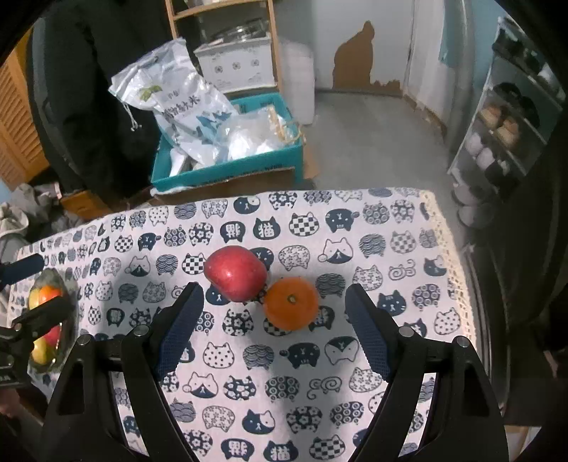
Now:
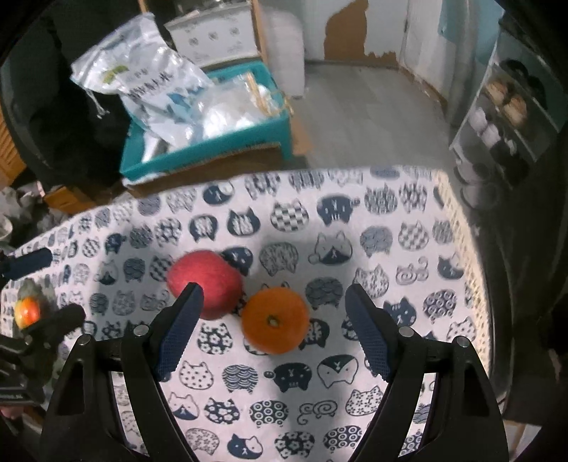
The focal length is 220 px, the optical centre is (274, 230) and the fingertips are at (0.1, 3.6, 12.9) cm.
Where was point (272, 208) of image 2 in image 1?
[290, 217]
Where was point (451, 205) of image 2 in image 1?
[435, 217]
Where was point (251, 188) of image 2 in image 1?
[274, 201]
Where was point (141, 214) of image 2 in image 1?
[176, 217]
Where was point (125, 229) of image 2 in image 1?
[159, 230]
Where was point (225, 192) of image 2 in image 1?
[252, 203]
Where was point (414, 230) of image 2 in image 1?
[404, 237]
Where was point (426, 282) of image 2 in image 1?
[414, 278]
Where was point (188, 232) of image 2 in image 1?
[219, 234]
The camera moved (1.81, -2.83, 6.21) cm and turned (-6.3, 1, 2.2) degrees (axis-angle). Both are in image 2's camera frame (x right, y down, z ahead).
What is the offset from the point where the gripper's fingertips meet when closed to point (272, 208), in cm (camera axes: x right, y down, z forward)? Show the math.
Match in image 1: (290, 217)
Lens distortion: small
With the camera's turn undone = (290, 217) rotated by (6.3, -1, -2.2) degrees = (285, 192)
Shift in y = 192 − 208 = -16 px
Pixels from centre = 192 − 230 = -38 px
Depth = (focal length × move down − pixels from centre × move ahead) / shift = (220 × (-2.83) − (-38) × 6.21) / (-16) = (-622.6 − (-235.98)) / (-16) = -386.62 / (-16) = 24.2 cm
Right of the camera = (x − centre x) × depth / focal length = (272 − 274) × 24.2 / 220 = -0.2 cm
Down from the camera = (y − centre y) × depth / focal length = (208 − 230) × 24.2 / 220 = -2.4 cm
Offset = (right, down, depth) − fingertips = (-0.2, -2.4, 24.2) − (0.1, 3.6, 12.9) = (-0.3, -6.0, 11.3) cm
Between the fingers? no
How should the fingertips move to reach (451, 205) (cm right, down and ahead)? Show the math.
Match in image 1: (435, 217)
Lens distortion: too large to triangulate
Depth ≈ 21.2 cm
Right of the camera ≈ 22.5 cm
Down from the camera ≈ -3.2 cm
Offset = (right, down, depth) − fingertips = (22.5, -3.2, 21.2) − (0.1, 3.6, 12.9) = (22.4, -6.8, 8.3) cm
Between the fingers? no
